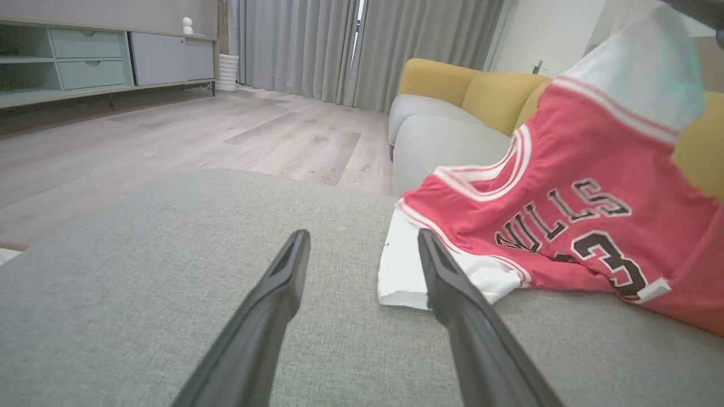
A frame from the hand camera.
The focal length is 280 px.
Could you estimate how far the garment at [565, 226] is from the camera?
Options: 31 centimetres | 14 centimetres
31 centimetres

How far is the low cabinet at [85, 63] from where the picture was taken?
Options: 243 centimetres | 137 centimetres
137 centimetres

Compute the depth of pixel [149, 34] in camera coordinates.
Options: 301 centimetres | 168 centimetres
168 centimetres

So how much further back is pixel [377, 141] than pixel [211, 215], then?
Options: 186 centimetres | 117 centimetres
186 centimetres

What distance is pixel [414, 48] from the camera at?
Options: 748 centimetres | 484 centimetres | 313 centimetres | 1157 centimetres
313 centimetres

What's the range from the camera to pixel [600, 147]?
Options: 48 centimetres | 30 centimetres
30 centimetres

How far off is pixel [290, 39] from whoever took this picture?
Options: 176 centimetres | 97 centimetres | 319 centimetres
319 centimetres

